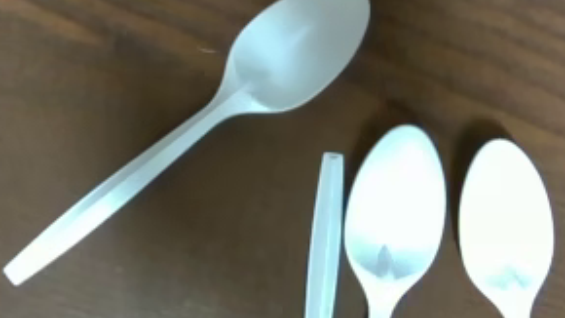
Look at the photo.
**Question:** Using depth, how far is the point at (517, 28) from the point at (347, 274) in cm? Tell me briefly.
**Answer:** 12.3 cm or so.

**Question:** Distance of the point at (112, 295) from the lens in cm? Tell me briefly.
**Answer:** It's 23.1 cm away.

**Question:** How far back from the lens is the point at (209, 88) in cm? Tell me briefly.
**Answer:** Approximately 24.9 cm.

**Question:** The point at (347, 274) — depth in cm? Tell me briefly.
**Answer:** Close to 24.2 cm.

